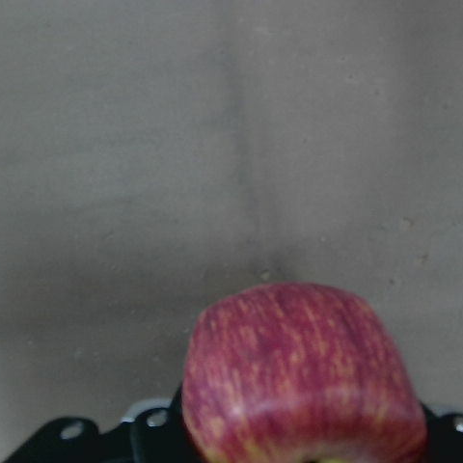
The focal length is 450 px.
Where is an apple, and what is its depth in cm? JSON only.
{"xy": [297, 378], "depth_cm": 10.0}
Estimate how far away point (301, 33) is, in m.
0.137
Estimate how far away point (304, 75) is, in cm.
14.0
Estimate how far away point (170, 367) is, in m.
0.164
